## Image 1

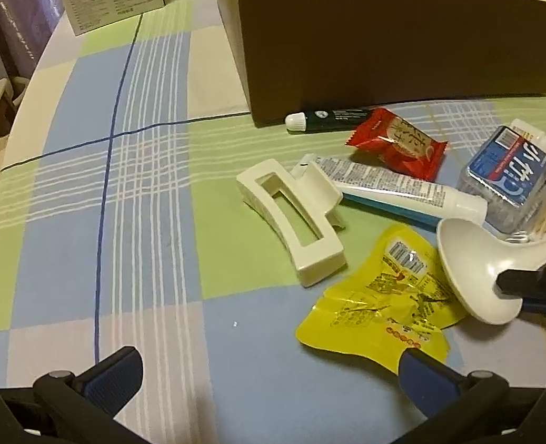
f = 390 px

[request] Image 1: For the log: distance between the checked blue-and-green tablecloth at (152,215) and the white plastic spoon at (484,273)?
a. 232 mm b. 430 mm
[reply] a
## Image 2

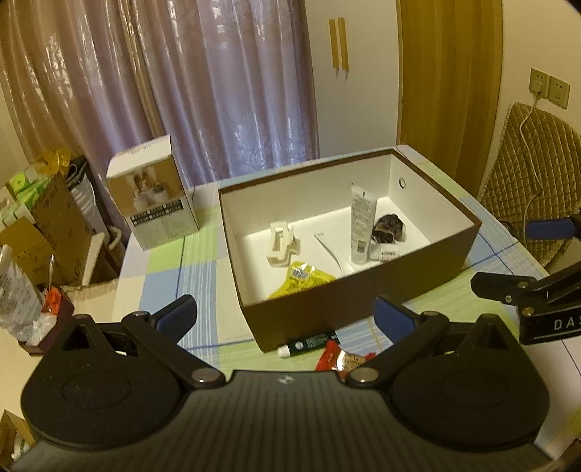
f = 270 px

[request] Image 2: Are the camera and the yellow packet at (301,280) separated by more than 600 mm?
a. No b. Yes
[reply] a
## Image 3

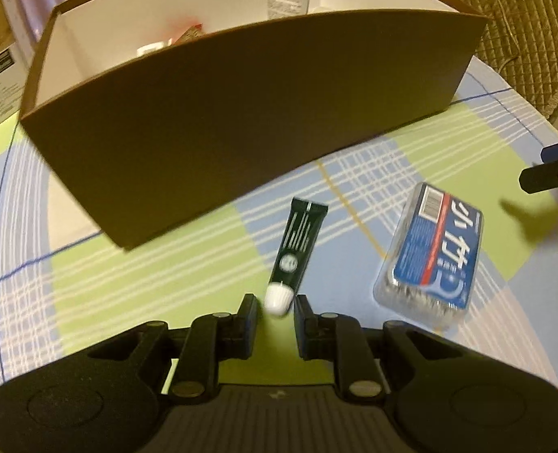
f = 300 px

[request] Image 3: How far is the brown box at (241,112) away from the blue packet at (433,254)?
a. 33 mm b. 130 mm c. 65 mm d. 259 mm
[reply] b
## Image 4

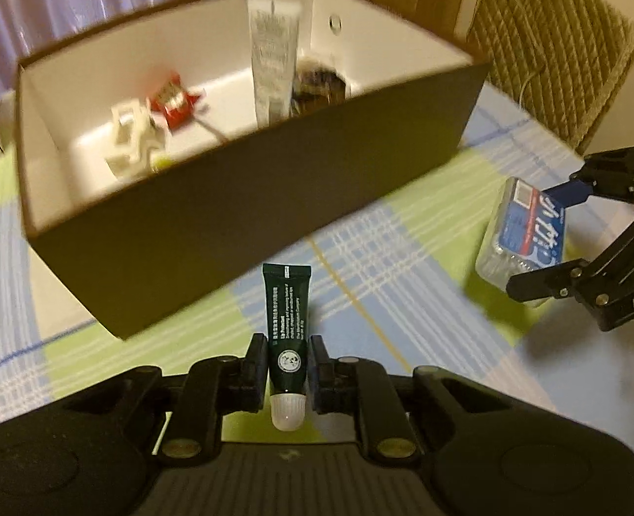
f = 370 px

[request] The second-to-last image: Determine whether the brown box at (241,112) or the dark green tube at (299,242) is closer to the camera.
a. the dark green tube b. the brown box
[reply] b
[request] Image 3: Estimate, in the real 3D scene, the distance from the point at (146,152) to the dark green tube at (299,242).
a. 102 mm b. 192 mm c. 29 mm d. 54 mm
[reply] a
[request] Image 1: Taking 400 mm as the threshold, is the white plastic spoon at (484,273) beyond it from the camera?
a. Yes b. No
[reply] b
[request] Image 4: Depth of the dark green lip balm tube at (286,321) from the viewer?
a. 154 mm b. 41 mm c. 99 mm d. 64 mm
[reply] a
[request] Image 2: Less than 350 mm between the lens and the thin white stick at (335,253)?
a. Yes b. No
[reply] b
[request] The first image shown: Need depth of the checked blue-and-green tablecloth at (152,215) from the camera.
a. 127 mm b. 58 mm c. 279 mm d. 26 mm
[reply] c
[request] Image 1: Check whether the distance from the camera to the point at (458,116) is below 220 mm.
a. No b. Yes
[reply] a
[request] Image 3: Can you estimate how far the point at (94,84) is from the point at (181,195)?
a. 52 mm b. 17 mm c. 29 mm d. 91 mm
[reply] d
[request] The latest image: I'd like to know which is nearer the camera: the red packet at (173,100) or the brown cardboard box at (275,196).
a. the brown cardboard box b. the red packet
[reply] a
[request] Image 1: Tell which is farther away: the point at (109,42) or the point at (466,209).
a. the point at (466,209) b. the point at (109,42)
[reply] b
